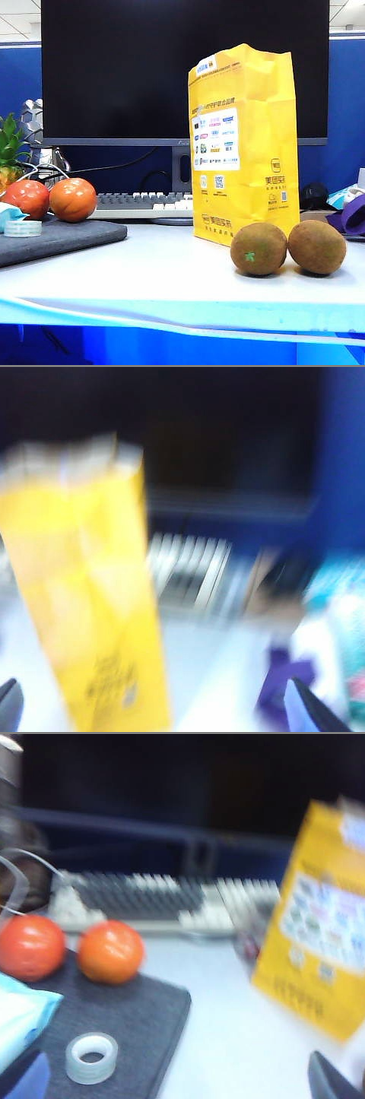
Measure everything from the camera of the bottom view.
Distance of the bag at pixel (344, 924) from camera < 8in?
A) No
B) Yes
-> A
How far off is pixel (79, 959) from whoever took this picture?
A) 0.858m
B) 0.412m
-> B
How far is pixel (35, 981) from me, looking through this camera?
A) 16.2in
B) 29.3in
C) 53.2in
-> A
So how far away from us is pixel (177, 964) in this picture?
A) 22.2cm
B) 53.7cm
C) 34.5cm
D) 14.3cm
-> B
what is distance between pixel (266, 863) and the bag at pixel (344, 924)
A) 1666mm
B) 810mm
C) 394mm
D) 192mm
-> C
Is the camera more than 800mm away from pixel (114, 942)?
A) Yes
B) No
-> B
